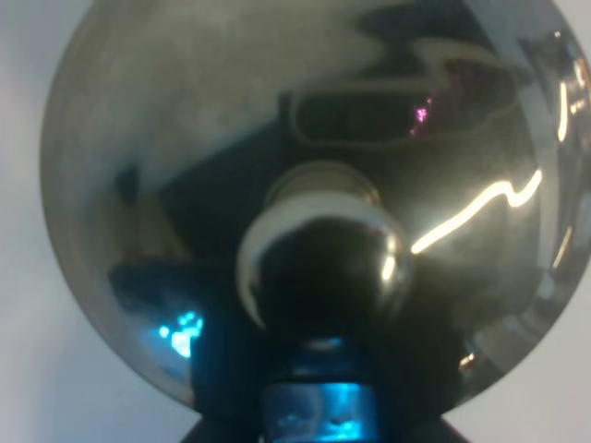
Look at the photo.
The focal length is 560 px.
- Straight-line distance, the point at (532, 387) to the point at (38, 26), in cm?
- That's roughly 29.1 cm.
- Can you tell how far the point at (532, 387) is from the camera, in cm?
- The camera is 28.8 cm from the point at (532, 387).
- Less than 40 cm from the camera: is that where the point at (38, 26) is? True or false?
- true
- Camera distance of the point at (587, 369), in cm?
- Around 28.1 cm.
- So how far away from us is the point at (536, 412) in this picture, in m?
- Roughly 0.293 m from the viewpoint.
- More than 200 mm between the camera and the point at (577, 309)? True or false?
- true
